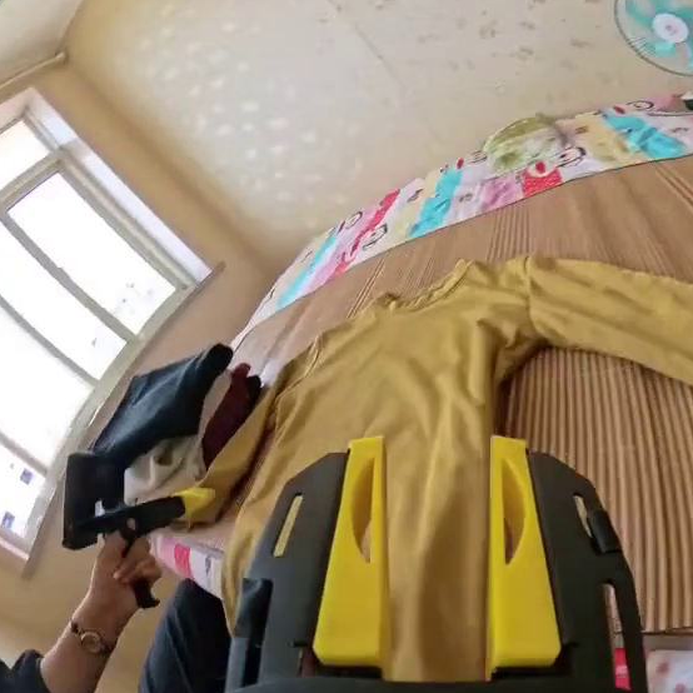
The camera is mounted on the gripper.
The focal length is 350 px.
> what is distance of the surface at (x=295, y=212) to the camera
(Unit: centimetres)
Roughly 179.7 cm
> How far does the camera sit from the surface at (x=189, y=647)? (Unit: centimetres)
Roughly 38.4 cm
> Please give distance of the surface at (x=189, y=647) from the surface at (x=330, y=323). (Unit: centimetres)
Roughly 66.8 cm
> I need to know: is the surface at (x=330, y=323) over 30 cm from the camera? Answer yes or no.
Yes
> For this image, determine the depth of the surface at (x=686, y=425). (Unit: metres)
Roughly 0.167 m
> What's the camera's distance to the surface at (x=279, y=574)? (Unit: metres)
Roughly 0.067 m
